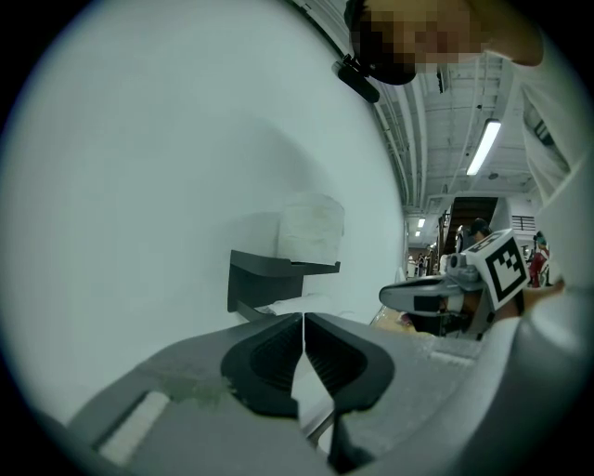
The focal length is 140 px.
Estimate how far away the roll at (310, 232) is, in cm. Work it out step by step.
Physical size ≈ 9.9 cm
Edges: (307, 263), (314, 193)
Size in the image = √((314 - 307)² + (263 - 193)²) = 70 px
Distance from the camera = focal length · physical size / size in the image = 140 · 9.9 / 70 = 19.8 cm
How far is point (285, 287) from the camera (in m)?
0.27
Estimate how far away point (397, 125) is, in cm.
118.7
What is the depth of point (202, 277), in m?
0.17
